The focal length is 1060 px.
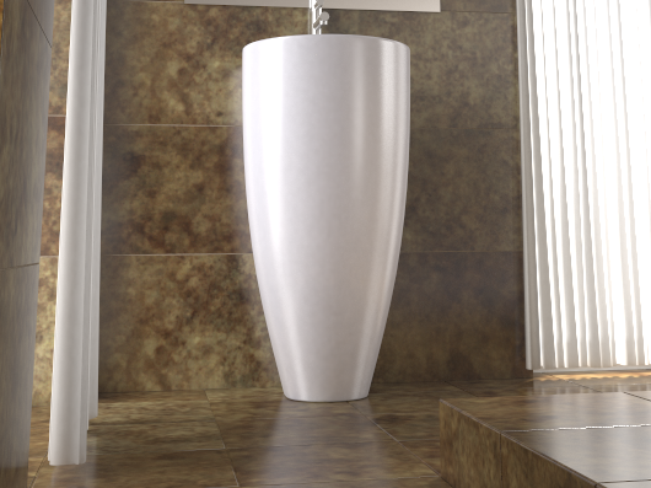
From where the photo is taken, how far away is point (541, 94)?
3.17m

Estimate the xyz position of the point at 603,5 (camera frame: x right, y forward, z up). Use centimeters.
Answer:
(86, 320, 73)

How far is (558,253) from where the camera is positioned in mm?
3164

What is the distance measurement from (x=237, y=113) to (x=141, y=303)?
58cm

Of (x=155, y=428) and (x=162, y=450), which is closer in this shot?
(x=162, y=450)

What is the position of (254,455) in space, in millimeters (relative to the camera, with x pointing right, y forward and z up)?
(-129, 2116, -379)

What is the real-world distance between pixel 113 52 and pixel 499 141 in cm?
116

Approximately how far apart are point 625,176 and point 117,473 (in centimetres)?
185

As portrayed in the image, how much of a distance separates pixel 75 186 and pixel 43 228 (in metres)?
0.89

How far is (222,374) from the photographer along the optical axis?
3.05 metres

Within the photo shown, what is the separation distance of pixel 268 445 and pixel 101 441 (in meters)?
0.34

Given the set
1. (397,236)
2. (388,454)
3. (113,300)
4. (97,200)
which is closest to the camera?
(388,454)

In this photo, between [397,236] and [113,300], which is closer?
[397,236]

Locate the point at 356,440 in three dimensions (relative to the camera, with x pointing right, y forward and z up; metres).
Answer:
(0.06, 2.25, -0.38)

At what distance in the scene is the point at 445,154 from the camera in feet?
10.3

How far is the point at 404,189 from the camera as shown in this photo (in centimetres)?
281

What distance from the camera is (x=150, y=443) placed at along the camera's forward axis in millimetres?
2258

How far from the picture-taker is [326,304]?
271 cm

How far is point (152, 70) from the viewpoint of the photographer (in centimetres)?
302

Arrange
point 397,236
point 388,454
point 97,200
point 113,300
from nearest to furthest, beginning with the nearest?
point 388,454 → point 97,200 → point 397,236 → point 113,300

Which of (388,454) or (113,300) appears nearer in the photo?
(388,454)

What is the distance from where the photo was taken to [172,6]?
3026mm

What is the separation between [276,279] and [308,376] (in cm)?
25
